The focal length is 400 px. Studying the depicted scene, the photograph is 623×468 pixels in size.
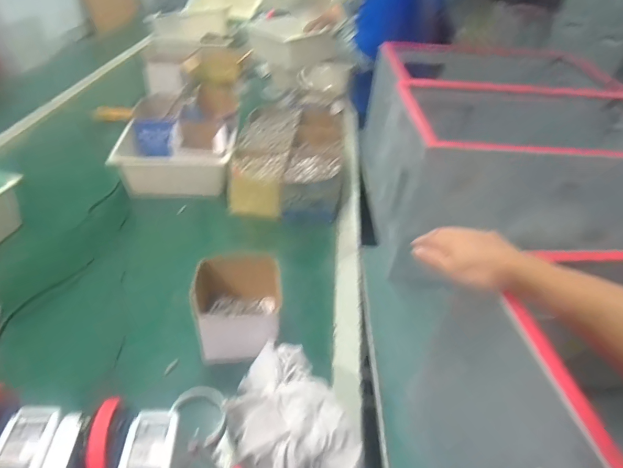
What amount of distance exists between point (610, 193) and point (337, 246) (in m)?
0.50

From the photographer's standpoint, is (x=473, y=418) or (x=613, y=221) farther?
(x=613, y=221)

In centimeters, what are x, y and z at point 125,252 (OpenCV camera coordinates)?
(-41.6, 4.1, 88.4)

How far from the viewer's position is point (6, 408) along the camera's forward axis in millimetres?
447

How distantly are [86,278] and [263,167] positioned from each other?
1.535 ft

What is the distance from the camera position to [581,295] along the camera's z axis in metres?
0.34

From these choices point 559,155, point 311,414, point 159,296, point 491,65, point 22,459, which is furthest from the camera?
point 491,65

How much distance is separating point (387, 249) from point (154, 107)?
81.4 centimetres

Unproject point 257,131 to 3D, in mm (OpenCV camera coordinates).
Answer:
(-145, -268, 1057)

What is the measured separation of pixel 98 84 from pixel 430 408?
4.431 ft

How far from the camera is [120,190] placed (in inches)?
39.90

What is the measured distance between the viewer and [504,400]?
0.55m

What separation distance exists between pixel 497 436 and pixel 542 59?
1.04 m

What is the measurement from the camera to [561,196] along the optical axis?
2.414 feet

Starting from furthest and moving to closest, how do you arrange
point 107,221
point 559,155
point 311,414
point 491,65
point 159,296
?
point 491,65 > point 107,221 > point 159,296 > point 559,155 > point 311,414

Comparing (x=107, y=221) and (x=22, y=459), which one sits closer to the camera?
(x=22, y=459)

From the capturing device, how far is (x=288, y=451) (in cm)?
50.2

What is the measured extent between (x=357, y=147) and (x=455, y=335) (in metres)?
0.85

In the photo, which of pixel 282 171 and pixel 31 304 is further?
pixel 282 171

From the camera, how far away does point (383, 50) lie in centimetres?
108.6

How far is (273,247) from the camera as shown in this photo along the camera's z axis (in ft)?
3.13

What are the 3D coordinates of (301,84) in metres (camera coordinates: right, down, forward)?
(-0.043, -0.599, 1.620)

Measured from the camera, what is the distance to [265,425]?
540 millimetres
